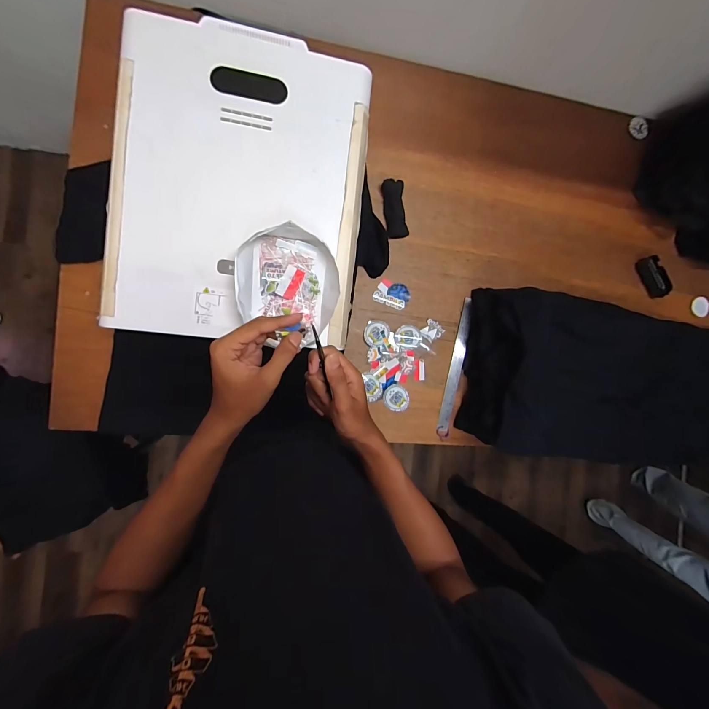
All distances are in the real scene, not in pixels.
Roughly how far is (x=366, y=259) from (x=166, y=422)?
563 mm

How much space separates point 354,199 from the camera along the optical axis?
579 mm

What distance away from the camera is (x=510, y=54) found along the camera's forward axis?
35.71 inches

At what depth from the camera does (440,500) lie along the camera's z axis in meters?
1.661

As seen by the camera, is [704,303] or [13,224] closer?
[704,303]

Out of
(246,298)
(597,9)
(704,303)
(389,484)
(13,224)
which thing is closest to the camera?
(389,484)

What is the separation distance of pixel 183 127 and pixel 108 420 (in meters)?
0.567

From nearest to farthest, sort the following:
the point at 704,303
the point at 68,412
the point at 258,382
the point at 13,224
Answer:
the point at 258,382 → the point at 68,412 → the point at 704,303 → the point at 13,224

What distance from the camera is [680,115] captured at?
2.861ft

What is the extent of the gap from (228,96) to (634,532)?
225.9 cm

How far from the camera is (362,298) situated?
75.6cm

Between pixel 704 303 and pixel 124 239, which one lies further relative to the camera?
pixel 704 303

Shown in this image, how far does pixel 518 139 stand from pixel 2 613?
2474 millimetres

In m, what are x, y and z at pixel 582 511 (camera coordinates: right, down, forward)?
(1.239, 0.859, 1.779)

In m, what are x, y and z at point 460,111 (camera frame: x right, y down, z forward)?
(0.245, -0.564, 0.765)

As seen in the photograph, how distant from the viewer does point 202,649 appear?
0.210 metres

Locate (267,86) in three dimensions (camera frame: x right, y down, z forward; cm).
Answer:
(-14.7, -45.0, 54.8)

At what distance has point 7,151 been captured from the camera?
1324mm

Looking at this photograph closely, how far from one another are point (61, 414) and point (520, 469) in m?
1.887

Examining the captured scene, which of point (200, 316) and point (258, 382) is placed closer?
point (258, 382)

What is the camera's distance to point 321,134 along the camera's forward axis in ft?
1.843

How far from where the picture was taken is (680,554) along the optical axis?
1.380 m

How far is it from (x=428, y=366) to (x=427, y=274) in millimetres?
221
